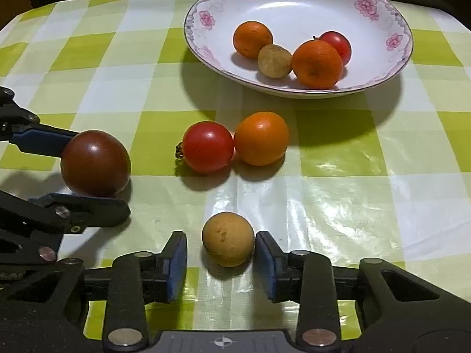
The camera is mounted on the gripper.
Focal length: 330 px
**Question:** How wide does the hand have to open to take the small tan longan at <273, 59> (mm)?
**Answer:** 23 mm

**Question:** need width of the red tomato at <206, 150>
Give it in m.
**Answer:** 0.030 m

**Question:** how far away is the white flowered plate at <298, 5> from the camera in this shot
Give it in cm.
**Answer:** 28.7 cm

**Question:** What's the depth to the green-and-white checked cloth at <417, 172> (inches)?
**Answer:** 7.2 in

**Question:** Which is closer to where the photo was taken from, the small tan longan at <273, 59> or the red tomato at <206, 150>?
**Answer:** The red tomato

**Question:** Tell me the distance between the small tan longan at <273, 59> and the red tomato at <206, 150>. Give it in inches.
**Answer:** 3.3 in

